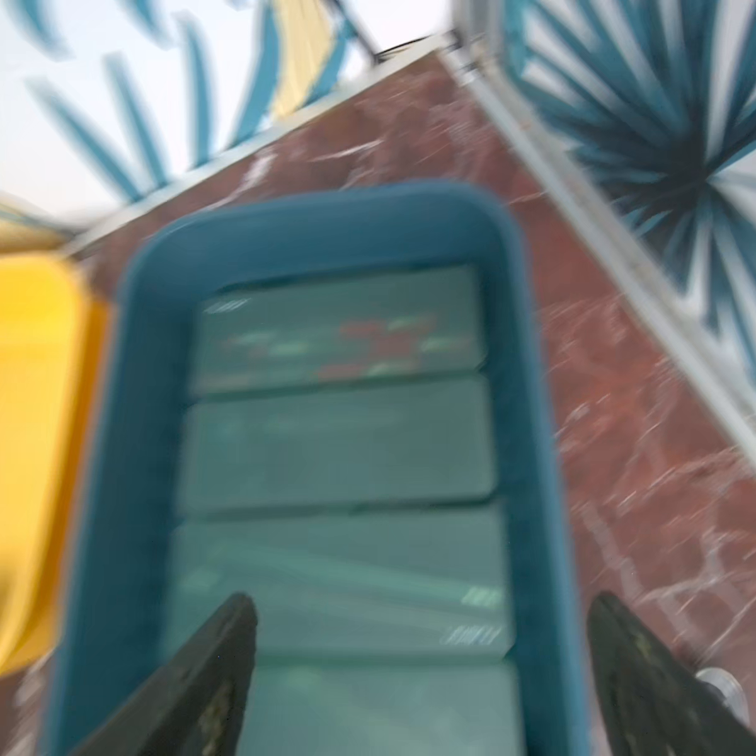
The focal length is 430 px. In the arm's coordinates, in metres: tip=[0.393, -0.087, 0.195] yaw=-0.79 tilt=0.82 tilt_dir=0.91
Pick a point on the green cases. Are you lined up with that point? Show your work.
Green cases: pixel (342, 452)
Where the gripper would land, going straight down: (456, 568)
Offset right in the picture ≈ -0.072 m
Offset up in the picture ≈ 0.063 m
Picture right, in the arm's axes = (cos(yaw), sin(yaw)) = (cos(-0.79), sin(-0.79)) = (0.704, -0.710)
Picture up, in the arm's axes = (-sin(yaw), cos(yaw)) = (0.710, 0.704)
Move = offset right × picture right + offset up × picture up = -0.072 × (0.704, -0.710) + 0.063 × (0.710, 0.704) = (-0.006, 0.095) m
Target = tip + move = (0.393, -0.087) + (-0.006, 0.095) = (0.387, 0.008) m
Length of the move = √((-0.006)² + 0.095²) = 0.095 m
Lined up (within 0.02 m)? 0.095 ≥ 0.02, so no
